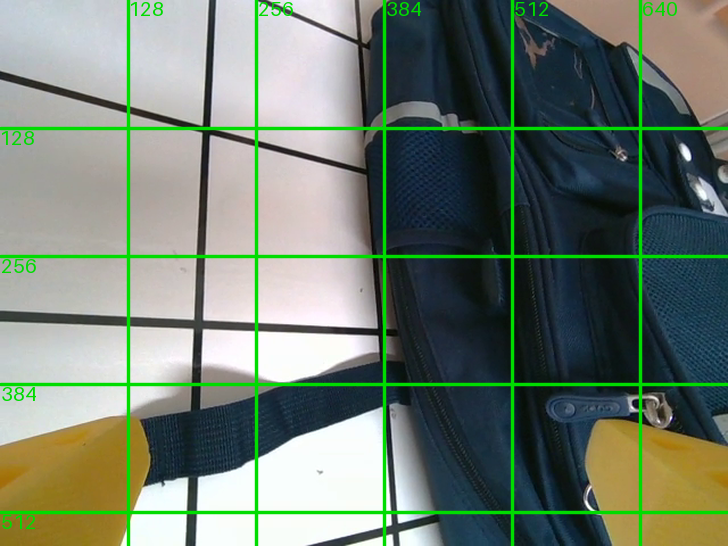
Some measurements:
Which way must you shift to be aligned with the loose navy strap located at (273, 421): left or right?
Left, no doubt.
